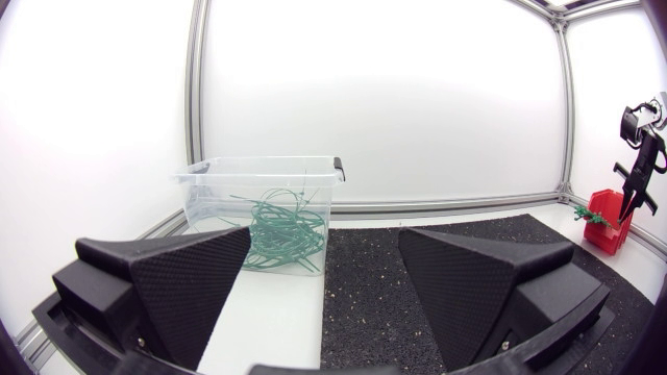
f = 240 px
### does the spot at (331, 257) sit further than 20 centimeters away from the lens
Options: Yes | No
Yes

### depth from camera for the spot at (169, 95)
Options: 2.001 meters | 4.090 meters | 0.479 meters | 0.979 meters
0.479 meters

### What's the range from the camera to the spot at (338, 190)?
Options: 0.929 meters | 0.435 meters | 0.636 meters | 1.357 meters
0.636 meters

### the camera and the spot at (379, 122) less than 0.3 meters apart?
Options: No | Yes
No

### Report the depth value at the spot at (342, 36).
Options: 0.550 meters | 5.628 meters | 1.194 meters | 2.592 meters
0.550 meters

